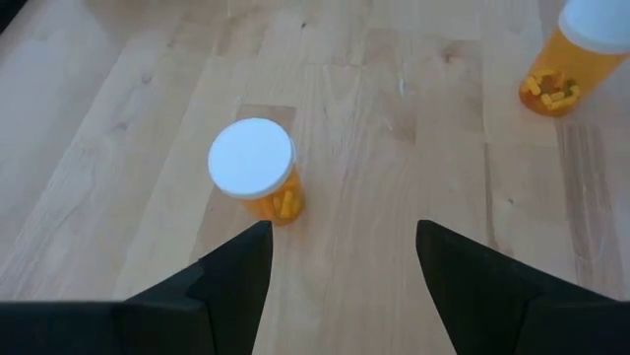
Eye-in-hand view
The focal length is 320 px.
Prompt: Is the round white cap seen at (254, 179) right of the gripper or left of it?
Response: left

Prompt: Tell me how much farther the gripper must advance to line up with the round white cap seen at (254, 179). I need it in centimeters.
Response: 5.1

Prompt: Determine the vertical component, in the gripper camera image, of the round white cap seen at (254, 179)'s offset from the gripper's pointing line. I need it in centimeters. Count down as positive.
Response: -0.2

